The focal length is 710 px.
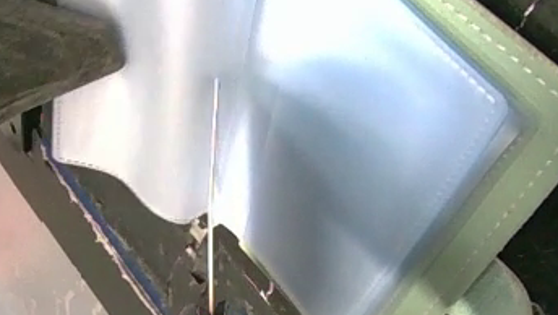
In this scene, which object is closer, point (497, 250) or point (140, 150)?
point (497, 250)

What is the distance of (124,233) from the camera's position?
0.972 ft

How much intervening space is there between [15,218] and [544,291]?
345 mm

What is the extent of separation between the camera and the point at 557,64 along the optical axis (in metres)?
0.12

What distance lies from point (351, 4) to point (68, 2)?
7.3cm

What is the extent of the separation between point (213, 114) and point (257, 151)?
1.5 centimetres

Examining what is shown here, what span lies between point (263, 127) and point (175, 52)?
1.11 inches

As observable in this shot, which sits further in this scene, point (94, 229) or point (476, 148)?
point (94, 229)

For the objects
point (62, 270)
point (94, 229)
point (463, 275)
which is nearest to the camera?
point (463, 275)

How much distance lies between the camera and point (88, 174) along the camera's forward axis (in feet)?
1.00

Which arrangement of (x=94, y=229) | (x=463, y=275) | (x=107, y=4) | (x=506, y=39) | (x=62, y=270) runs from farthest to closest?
(x=62, y=270) → (x=94, y=229) → (x=107, y=4) → (x=463, y=275) → (x=506, y=39)

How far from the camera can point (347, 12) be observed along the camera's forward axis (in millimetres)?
148

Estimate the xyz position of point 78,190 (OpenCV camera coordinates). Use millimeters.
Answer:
(-91, 15, 316)

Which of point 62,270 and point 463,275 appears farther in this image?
point 62,270

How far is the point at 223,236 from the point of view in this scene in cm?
23.3

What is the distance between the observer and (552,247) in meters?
0.14

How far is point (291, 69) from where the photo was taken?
0.16 m

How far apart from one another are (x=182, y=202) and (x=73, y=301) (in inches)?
8.51

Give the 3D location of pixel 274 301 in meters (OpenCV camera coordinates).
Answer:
(-0.001, 0.045, 0.216)

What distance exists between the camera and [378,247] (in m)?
0.16

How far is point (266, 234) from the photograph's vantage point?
19.3 centimetres

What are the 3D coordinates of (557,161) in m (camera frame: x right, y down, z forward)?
(0.048, 0.001, 0.124)
